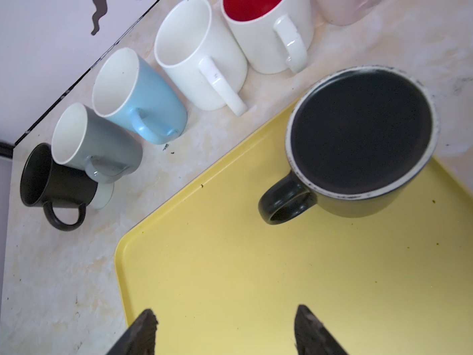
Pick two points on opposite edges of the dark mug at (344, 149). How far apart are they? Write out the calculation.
Real size: about 8.0 cm
Edge pixels: (325, 78), (358, 200)
Size in the image = sqrt((358 - 325)^2 + (200 - 78)^2) = 126 px
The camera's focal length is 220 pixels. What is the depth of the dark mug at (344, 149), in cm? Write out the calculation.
Distance = focal length * real size / size in the image = 220 * 8.0 / 126 = 14.0 cm
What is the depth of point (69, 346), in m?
0.380
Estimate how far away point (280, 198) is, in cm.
16.5
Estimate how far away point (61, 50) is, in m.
0.497
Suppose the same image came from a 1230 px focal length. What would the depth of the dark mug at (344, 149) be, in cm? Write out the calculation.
Distance = focal length * real size / size in the image = 1230 * 8.0 / 126 = 78.1 cm
